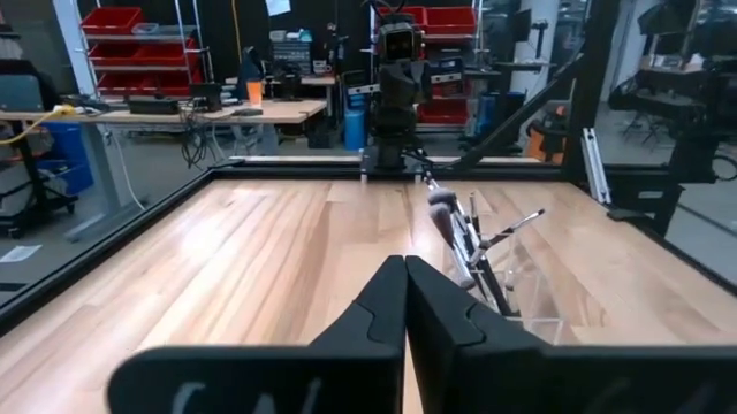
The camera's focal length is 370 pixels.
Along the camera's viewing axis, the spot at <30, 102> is 208 cm out.
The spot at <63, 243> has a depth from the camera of 231 cm.
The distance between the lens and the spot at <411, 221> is 58 cm.
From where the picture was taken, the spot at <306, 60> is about 434 cm away.
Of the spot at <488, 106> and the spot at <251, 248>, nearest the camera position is the spot at <251, 248>.
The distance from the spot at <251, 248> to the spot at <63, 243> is 253 cm.
